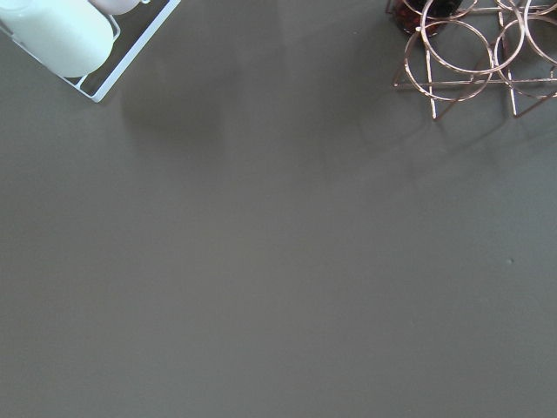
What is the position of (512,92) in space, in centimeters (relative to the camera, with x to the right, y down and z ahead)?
(26.0, -13.2, 44.9)

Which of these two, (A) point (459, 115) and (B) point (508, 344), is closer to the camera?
(B) point (508, 344)

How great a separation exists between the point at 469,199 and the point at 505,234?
0.05 metres

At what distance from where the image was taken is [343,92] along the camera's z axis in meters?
0.46

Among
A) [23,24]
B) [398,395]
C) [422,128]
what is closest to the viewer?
[23,24]

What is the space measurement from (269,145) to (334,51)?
0.13 m

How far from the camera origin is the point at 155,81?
47.2cm

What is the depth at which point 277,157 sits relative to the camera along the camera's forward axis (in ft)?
1.49

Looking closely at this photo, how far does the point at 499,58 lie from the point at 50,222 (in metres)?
0.54

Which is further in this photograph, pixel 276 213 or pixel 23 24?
pixel 276 213

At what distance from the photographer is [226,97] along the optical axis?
46.5cm

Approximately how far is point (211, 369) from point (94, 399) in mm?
129

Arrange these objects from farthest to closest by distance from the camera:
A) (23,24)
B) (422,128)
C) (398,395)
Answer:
(422,128)
(398,395)
(23,24)

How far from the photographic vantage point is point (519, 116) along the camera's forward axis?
446 millimetres

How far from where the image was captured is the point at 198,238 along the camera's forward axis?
0.45 metres

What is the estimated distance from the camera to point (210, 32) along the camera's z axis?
1.562 ft

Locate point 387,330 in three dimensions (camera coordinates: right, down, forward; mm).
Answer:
(114, 125, 424)

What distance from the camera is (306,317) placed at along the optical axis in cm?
43.0

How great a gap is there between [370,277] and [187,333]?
0.670 ft

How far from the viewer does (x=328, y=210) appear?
0.44 metres

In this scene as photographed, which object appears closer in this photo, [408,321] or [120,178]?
[408,321]

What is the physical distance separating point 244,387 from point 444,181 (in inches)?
12.07

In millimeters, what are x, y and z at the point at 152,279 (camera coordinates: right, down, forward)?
(-138, 74, 442)
